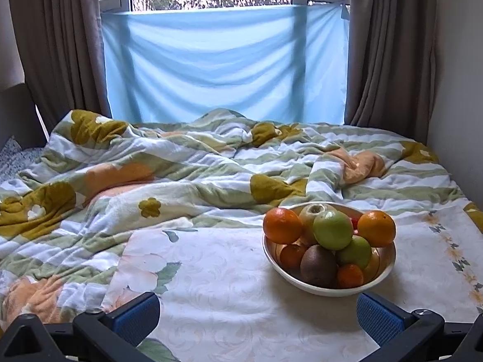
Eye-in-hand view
Tell me: the flowered quilt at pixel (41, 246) or the white bowl, which is nearer the camera?
[a] the flowered quilt
[b] the white bowl
Answer: b
8.3 cm of clearance, enough for the green apple at pixel (331, 227)?
[a] Yes
[b] No
Answer: a
Can you tell me whether the blue cloth at pixel (265, 62) or the green apple at pixel (331, 227) is closer to the camera?
[a] the green apple
[b] the blue cloth
Answer: a
